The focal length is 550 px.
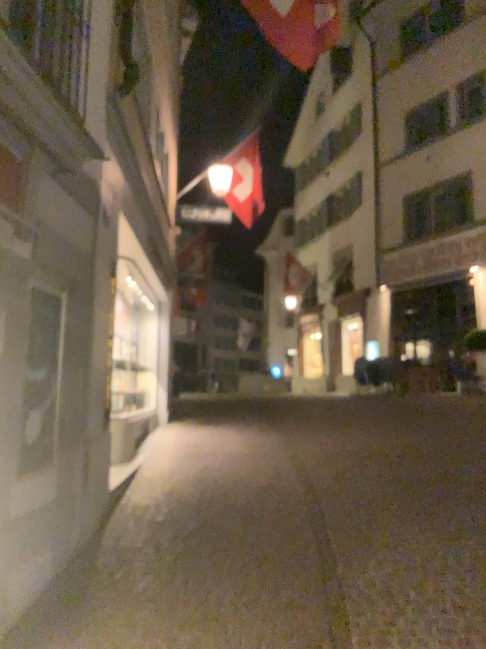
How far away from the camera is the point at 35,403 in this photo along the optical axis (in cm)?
308

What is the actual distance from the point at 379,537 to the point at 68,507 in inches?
90.0

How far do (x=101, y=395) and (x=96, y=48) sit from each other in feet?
8.17

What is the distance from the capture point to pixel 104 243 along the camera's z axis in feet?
13.7

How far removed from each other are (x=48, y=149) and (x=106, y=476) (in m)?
2.65

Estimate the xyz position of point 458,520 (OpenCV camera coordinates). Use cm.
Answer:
(173, 162, 440)

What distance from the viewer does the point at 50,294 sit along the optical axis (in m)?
3.22

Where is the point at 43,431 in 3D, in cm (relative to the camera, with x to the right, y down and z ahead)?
(-116, 66, 320)

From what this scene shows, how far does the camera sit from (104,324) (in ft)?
14.0

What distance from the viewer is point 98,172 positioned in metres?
3.93

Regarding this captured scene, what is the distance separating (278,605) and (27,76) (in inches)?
121

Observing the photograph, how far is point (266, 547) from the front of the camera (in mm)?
3943

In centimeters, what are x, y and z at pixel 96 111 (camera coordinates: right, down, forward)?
(-101, -142, 380)

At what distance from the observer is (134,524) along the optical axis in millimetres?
4285

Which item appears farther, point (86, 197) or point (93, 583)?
point (86, 197)

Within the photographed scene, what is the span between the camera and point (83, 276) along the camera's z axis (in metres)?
3.78

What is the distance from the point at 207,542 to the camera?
397 centimetres

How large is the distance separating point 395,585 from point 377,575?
0.17 meters

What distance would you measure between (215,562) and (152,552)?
0.46 m
